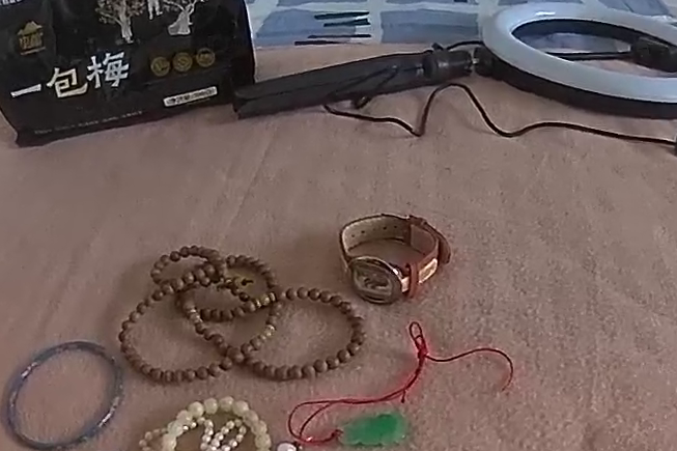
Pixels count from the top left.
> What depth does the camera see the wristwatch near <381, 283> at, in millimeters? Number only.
346
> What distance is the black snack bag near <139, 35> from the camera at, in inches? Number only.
18.3
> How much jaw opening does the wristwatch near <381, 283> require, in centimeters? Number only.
5.8
